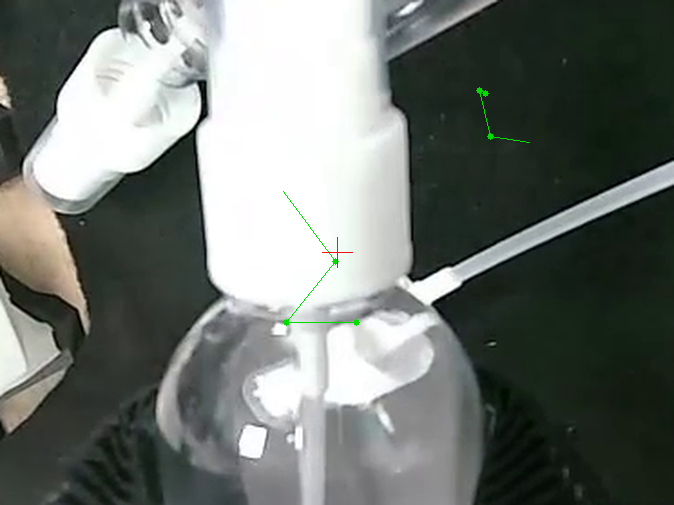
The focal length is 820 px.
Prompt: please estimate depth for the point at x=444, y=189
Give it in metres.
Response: 0.152 meters

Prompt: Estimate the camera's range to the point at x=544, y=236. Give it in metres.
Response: 0.148 meters

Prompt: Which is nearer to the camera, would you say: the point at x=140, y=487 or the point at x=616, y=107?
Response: The point at x=140, y=487

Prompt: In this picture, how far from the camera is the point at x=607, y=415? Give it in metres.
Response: 0.160 meters

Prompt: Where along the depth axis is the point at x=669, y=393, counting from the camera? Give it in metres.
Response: 0.153 meters

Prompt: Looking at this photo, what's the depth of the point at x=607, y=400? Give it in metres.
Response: 0.159 meters

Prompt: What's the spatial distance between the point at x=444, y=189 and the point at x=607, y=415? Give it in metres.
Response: 0.056 meters

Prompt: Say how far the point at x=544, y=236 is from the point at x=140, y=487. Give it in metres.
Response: 0.083 meters

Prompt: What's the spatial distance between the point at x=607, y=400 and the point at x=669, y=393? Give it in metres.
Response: 0.011 meters

